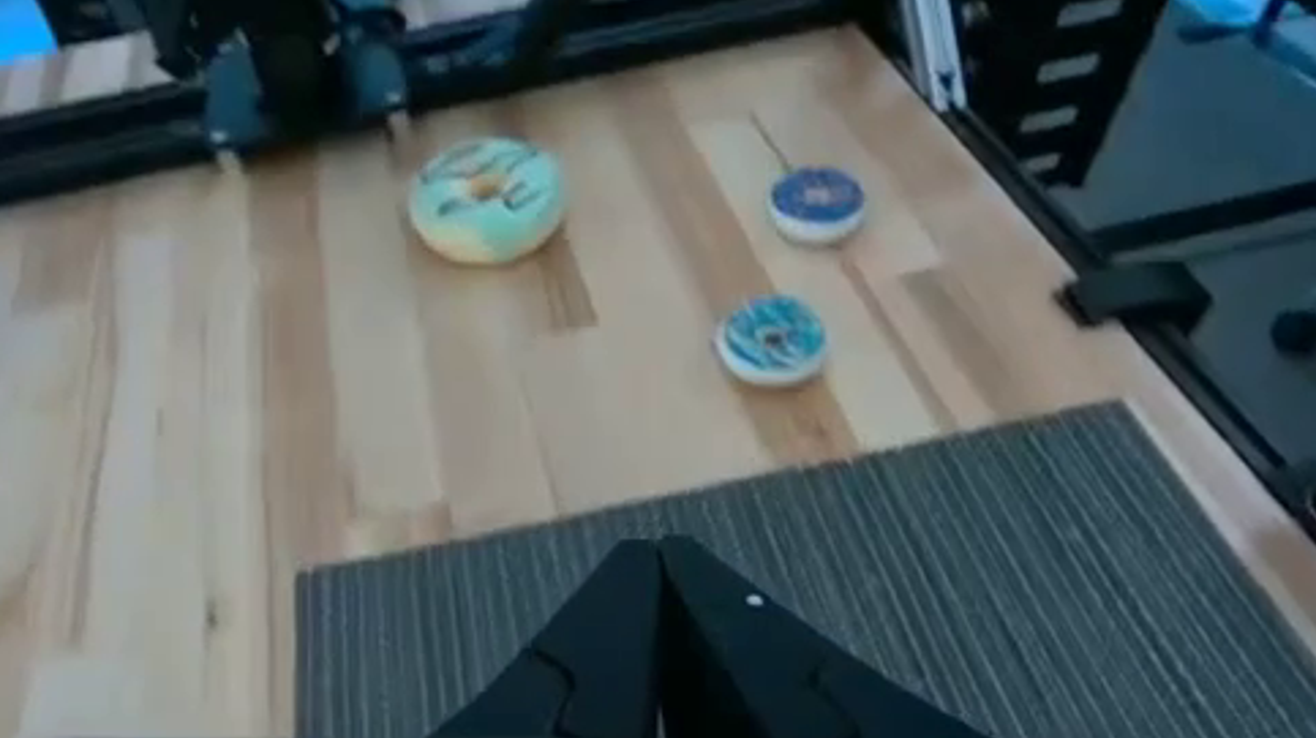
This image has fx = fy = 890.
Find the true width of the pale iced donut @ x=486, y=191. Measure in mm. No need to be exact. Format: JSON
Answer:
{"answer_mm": 81}
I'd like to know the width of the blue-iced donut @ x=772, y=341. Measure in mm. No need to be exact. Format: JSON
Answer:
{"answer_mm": 48}
